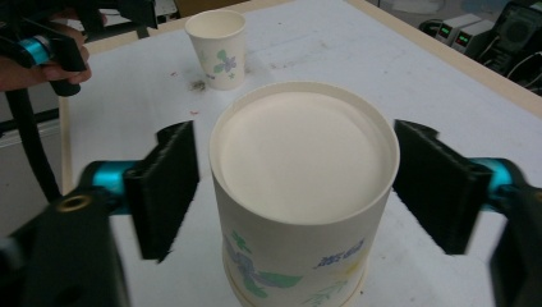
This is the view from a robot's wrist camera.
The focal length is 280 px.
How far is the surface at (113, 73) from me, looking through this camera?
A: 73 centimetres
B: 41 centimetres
B: 41 centimetres

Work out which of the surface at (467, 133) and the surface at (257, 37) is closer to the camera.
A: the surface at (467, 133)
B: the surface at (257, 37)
A: the surface at (467, 133)

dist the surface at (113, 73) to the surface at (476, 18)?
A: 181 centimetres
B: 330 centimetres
A: 181 centimetres

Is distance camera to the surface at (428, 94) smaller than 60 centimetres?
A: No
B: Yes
B: Yes

